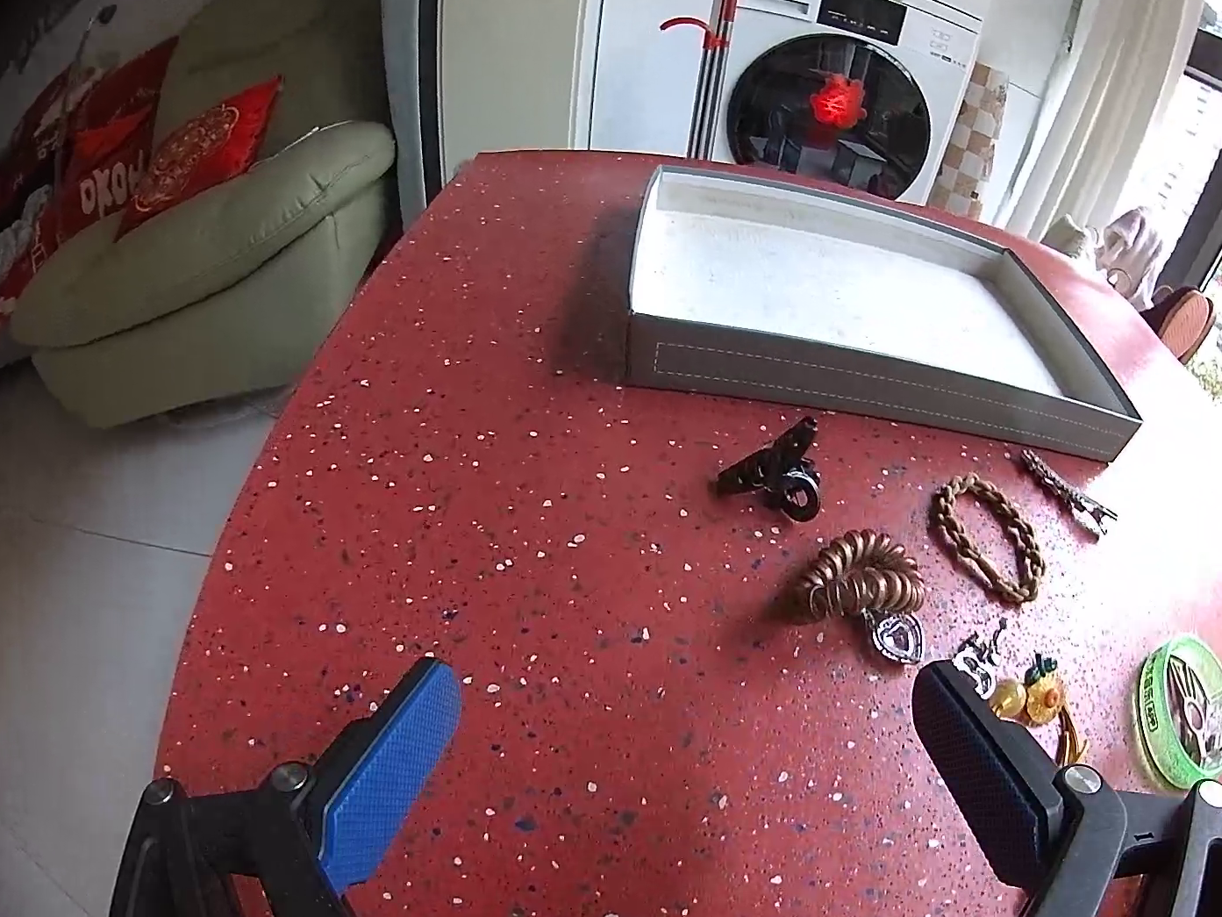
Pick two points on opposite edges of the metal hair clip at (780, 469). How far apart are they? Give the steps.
Actual size ~ 3.3 cm
Opposite edges: (724, 469), (815, 469)
Size in pixels = 815 - 724 = 91 px
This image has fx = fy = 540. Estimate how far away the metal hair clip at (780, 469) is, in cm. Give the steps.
Distance = focal length * actual size / size in pixels = 540 * 3.3 / 91 = 19.6 cm
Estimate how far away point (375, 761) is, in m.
0.072
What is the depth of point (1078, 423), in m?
0.228
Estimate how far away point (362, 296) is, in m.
0.256
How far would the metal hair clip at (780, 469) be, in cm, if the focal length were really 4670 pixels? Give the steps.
Distance = focal length * actual size / size in pixels = 4670 * 3.3 / 91 = 169.4 cm
